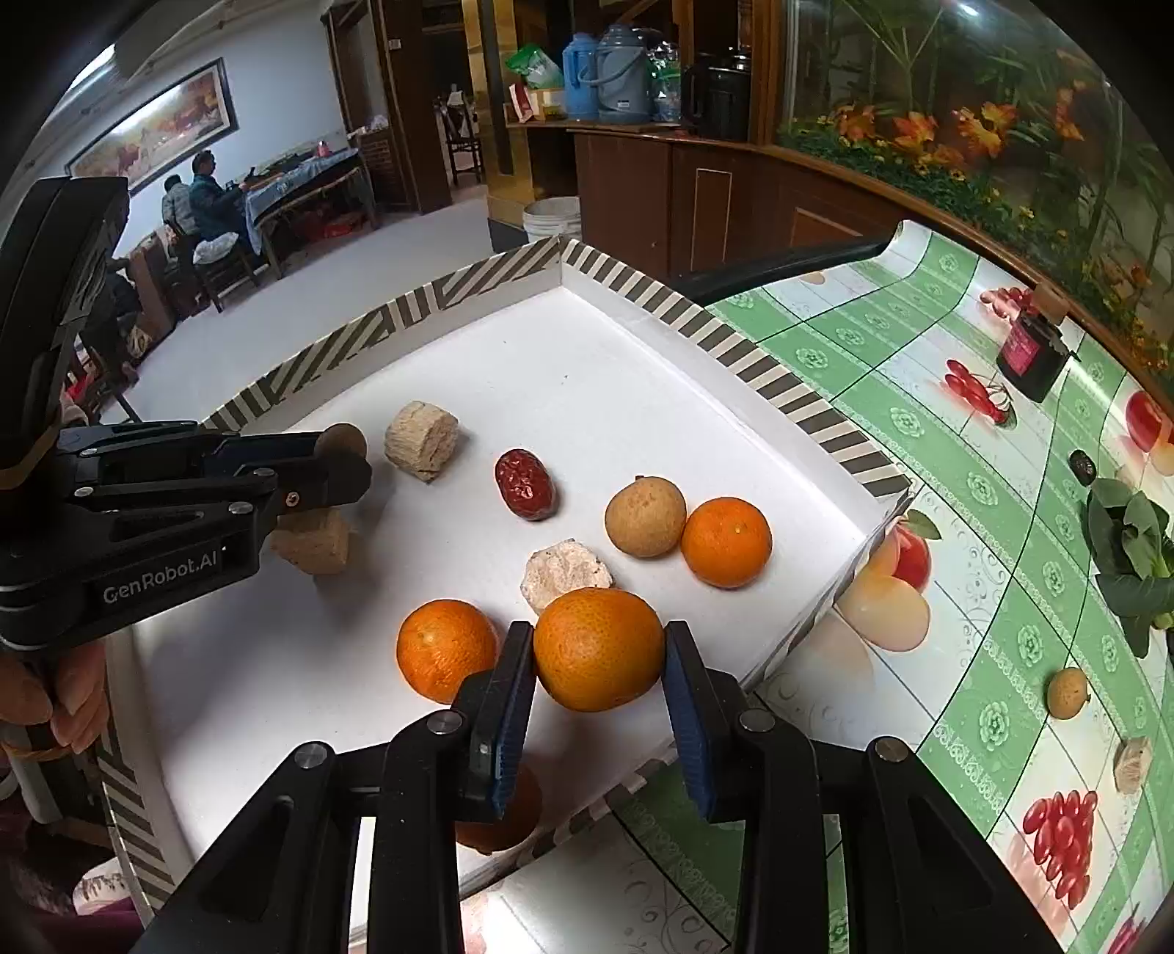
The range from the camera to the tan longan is 0.15 m.
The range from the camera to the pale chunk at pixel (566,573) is 0.14 m.
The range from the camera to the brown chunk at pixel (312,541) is 0.14 m.
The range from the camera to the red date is 0.16 m.
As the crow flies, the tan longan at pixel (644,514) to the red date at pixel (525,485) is 0.04 m.
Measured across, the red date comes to 0.02 m.
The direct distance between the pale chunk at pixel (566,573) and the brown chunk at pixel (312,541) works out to 0.09 m.
